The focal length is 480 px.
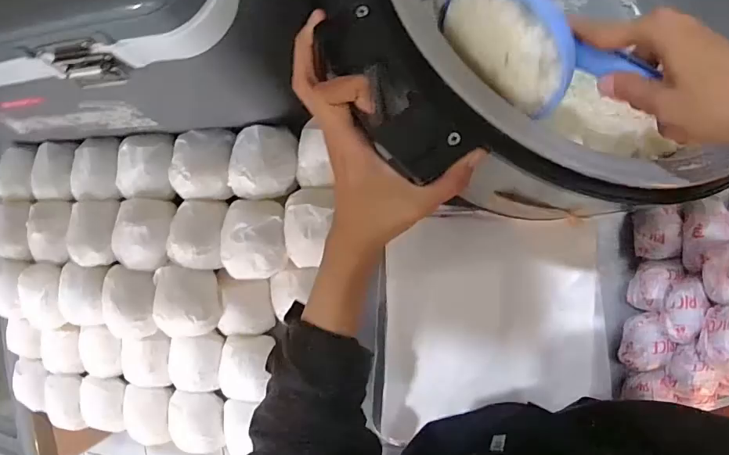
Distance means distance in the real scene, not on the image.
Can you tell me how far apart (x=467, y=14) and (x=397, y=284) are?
363mm

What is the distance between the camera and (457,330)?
558mm

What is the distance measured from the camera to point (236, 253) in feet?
1.639

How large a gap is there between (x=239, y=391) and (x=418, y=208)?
1.211ft

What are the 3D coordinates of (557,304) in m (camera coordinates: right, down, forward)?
(0.228, 0.095, 0.542)

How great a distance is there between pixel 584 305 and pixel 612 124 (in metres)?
0.233

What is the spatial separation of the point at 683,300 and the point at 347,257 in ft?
1.337

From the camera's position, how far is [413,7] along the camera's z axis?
10.79 inches

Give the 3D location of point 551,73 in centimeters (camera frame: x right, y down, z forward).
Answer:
(10.6, -8.8, 25.0)

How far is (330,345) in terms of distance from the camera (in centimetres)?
35.6

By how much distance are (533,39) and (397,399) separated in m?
0.451

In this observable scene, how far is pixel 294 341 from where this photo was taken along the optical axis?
36.8 cm

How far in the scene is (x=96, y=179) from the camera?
1.705 feet

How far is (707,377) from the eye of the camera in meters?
0.450

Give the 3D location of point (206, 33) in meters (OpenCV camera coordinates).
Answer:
(-0.098, -0.114, 0.265)

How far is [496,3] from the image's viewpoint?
24.2 centimetres

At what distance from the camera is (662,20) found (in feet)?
0.666
